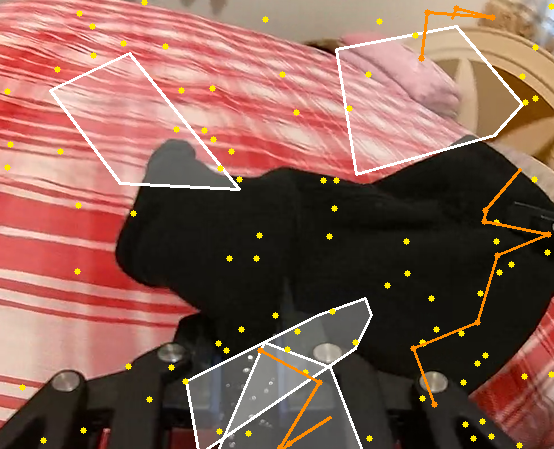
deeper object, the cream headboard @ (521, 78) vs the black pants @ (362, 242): The cream headboard
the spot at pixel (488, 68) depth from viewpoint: 1.30 m
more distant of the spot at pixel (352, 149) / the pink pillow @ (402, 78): The pink pillow @ (402, 78)
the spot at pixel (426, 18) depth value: 1.64 m
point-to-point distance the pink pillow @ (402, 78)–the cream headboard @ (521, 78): 0.58 m
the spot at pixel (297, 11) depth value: 2.07 m
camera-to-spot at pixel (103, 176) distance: 0.28 m
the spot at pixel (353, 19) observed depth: 2.23 m
